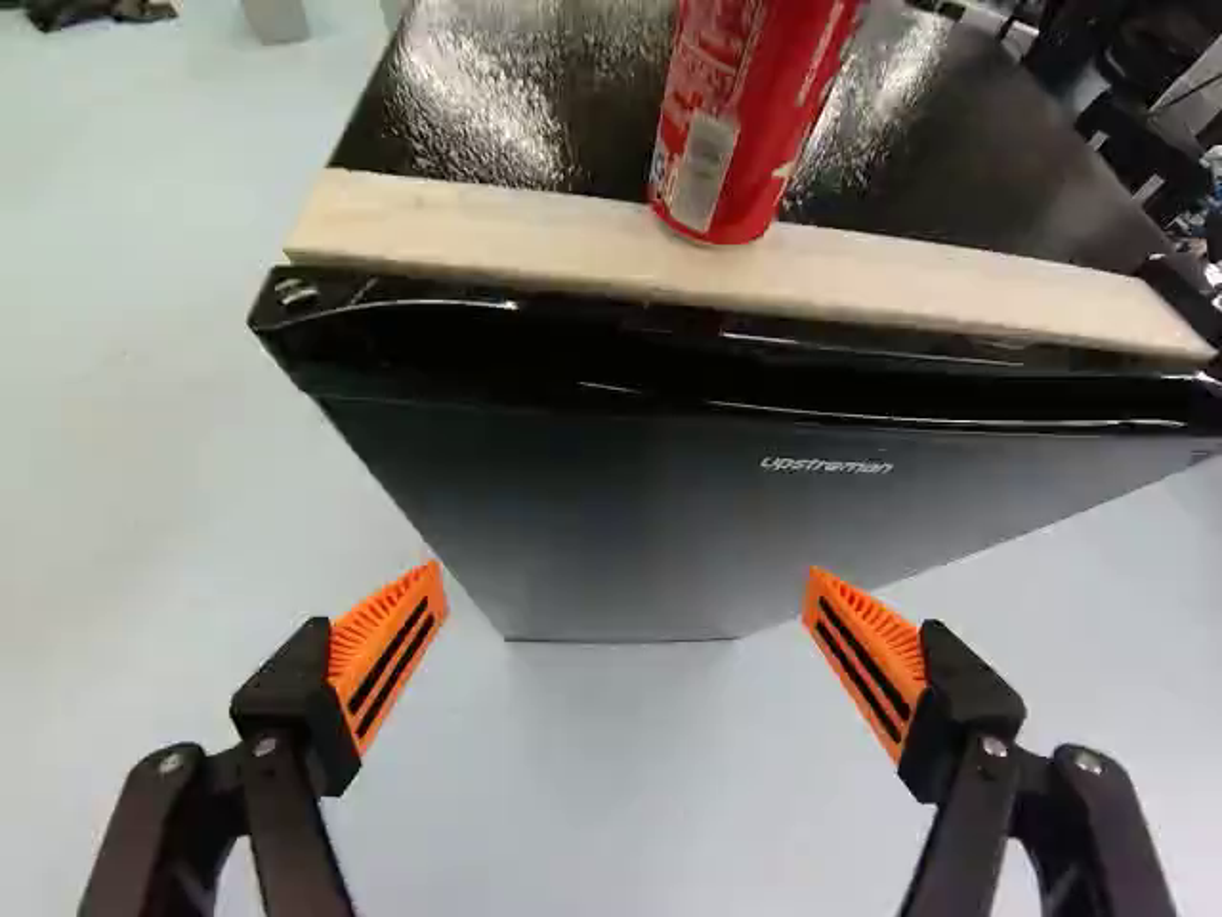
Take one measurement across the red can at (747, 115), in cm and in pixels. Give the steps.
Actual span ≈ 5.4 cm
Edges: (663, 101), (812, 127)
Apparent span = √((812 - 663)² + (127 - 101)²) = 151 px
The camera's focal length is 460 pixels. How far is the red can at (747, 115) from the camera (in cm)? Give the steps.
Depth = focal length · actual span / apparent span = 460 · 5.4 / 151 = 16.5 cm
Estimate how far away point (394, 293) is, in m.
0.173
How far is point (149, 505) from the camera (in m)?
0.874
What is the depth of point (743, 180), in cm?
17.1
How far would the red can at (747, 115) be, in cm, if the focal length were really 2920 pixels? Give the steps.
Depth = focal length · actual span / apparent span = 2920 · 5.4 / 151 = 104.4 cm
